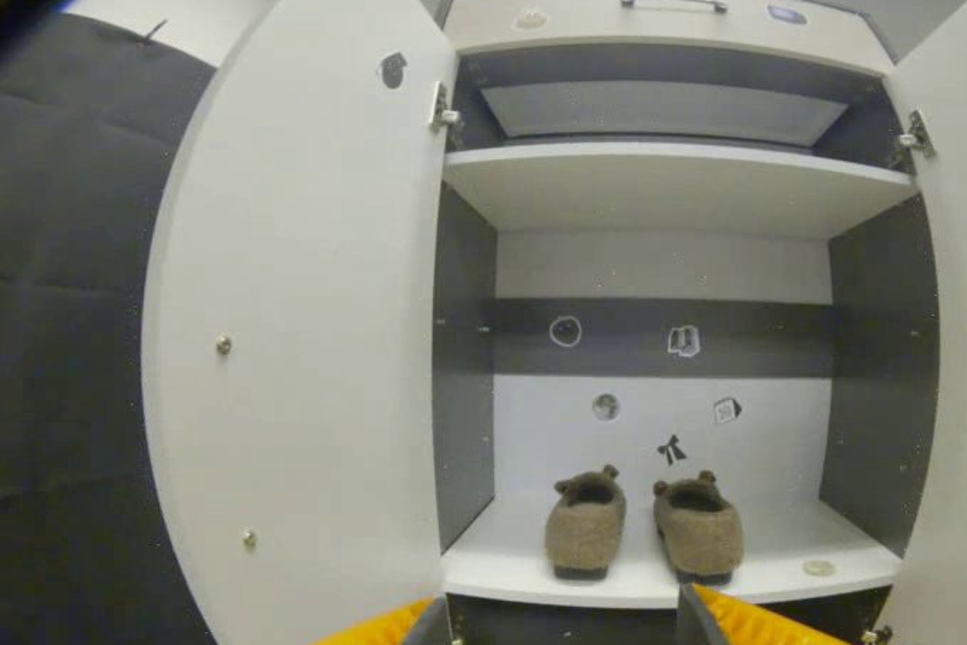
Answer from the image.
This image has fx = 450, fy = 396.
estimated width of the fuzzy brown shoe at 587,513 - 7.5 cm
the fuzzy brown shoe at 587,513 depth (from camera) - 42.6 cm
